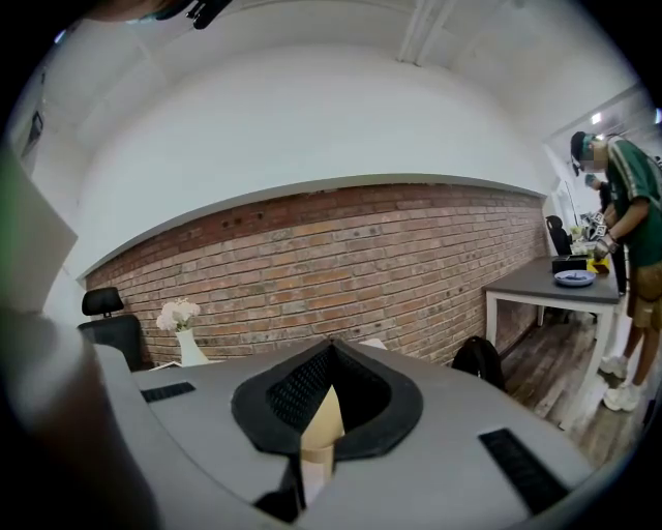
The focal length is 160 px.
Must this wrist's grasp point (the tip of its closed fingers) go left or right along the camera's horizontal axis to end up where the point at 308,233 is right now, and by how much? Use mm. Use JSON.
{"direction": "left", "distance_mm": 110}

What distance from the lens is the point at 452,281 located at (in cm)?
80.4

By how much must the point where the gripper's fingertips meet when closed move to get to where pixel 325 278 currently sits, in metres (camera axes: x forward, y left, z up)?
(0.640, 0.029, -0.017)

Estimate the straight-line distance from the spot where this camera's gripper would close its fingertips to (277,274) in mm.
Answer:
675

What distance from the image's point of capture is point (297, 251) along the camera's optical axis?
743 mm

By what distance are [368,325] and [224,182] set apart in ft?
3.208

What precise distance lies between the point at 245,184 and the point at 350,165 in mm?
474

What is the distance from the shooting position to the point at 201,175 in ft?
1.902

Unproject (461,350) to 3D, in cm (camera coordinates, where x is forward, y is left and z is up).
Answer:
(78.9, -86.0, -57.3)

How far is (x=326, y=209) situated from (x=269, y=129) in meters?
0.518

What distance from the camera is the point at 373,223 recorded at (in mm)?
777

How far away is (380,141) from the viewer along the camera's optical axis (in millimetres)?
655

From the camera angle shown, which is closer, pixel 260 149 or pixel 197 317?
pixel 260 149

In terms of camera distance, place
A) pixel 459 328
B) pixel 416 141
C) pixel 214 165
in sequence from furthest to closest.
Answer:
pixel 459 328 → pixel 416 141 → pixel 214 165

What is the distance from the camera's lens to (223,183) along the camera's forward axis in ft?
1.929

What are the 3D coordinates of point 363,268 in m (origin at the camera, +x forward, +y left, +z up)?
(0.763, -0.152, -0.021)

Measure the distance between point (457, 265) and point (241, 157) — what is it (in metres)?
1.323

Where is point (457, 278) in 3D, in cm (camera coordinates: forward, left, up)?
(80.8, -76.4, -8.9)

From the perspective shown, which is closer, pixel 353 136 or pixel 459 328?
pixel 353 136

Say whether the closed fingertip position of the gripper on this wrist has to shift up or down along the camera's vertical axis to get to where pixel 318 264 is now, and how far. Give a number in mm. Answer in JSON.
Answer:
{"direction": "up", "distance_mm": 53}

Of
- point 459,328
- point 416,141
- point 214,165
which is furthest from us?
point 459,328

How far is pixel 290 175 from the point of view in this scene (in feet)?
2.008

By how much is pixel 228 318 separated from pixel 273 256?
410 millimetres

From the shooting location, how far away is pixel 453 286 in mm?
803

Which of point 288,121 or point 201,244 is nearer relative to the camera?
point 288,121

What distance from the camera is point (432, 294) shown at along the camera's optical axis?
78.9cm

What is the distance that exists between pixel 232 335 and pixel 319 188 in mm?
867
